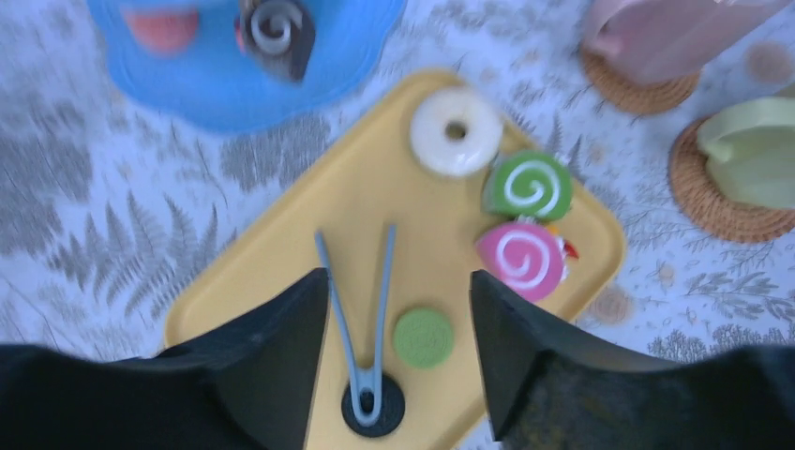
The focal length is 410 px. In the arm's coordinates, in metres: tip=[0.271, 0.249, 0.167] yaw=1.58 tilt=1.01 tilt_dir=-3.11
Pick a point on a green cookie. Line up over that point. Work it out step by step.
Green cookie: pixel (528, 189)
Where the gripper would land: (409, 282)
Error right in the picture ≈ 0.085 m
Error up in the picture ≈ 0.064 m
Picture right, in the arm's axes = (cos(yaw), sin(yaw)) = (cos(1.58), sin(1.58)) = (-0.009, 1.000)
Picture up, in the arm's axes = (-sin(yaw), cos(yaw)) = (-1.000, -0.009)
Move = error right * picture right + error up * picture up = 0.085 * (-0.009, 1.000) + 0.064 * (-1.000, -0.009) = (-0.065, 0.084) m
New position = tip + move = (0.271, 0.249) + (-0.065, 0.084) = (0.206, 0.333) m
Length of the move = sqrt((-0.065)^2 + 0.084^2) = 0.106 m
Already lined up (within 0.02 m)? 0.106 >= 0.02, so no
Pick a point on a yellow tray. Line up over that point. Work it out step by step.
Yellow tray: pixel (366, 187)
Where the gripper would land: (409, 282)
Error right in the picture ≈ -0.034 m
Error up in the picture ≈ 0.075 m
Picture right, in the arm's axes = (cos(yaw), sin(yaw)) = (cos(1.58), sin(1.58)) = (-0.009, 1.000)
Picture up, in the arm's axes = (-sin(yaw), cos(yaw)) = (-1.000, -0.009)
Move = error right * picture right + error up * picture up = -0.034 * (-0.009, 1.000) + 0.075 * (-1.000, -0.009) = (-0.075, -0.035) m
New position = tip + move = (0.271, 0.249) + (-0.075, -0.035) = (0.196, 0.214) m
Length of the move = sqrt((-0.075)^2 + (-0.035)^2) = 0.083 m
Already lined up (within 0.02 m)? 0.083 >= 0.02, so no
